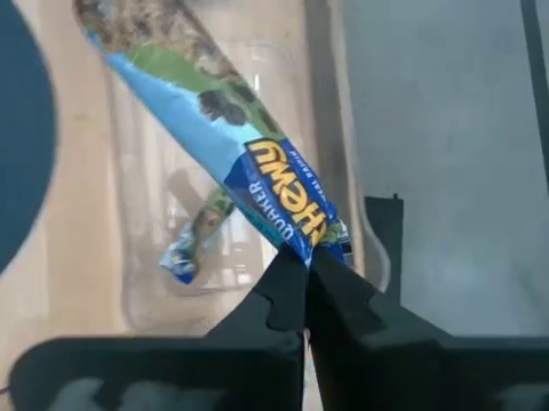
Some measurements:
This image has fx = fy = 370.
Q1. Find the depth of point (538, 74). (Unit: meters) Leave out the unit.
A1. 1.56

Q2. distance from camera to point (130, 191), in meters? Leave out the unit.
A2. 0.32

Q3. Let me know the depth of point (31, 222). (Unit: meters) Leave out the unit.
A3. 0.29

